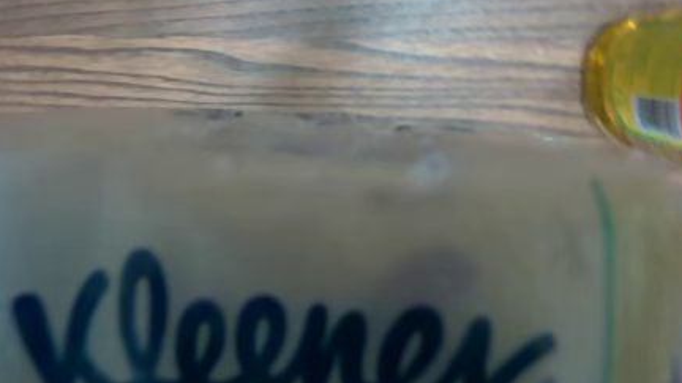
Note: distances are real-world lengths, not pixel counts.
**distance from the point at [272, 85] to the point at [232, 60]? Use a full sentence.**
The straight-line distance between the point at [272, 85] and the point at [232, 60] is 23 millimeters.

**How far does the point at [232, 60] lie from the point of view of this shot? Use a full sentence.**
The point at [232, 60] lies at roughly 250 millimeters from the camera.

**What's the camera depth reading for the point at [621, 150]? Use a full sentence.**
From the look of it, the point at [621, 150] is 263 millimeters from the camera.

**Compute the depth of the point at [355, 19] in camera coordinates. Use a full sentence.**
Seen from the camera, the point at [355, 19] lies at a depth of 245 millimeters.

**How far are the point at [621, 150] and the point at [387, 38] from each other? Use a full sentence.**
The 3D distance between the point at [621, 150] and the point at [387, 38] comes to 135 millimeters.

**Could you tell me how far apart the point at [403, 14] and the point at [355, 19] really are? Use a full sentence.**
Going straight from the point at [403, 14] to the point at [355, 19] covers 23 millimeters.

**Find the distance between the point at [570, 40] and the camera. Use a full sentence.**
From the lens, the point at [570, 40] is about 248 millimeters away.

